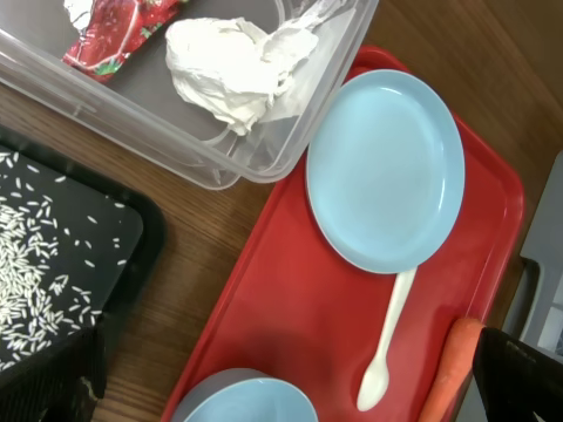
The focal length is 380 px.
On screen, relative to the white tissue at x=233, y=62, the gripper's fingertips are lower.
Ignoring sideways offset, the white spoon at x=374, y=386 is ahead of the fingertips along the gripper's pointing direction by 18.4 centimeters.
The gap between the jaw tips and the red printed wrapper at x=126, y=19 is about 24.4 centimeters.
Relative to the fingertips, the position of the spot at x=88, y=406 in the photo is lower.
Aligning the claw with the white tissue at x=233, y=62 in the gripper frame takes 3.7 centimeters to the left and 5.1 centimeters up.
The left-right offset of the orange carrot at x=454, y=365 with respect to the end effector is 16.9 centimeters to the right.
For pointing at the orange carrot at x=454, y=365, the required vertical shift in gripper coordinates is down.
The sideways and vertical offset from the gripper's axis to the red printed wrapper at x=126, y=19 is 10.8 centimeters to the left and 7.7 centimeters up.
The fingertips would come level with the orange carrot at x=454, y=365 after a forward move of 21.5 centimeters.
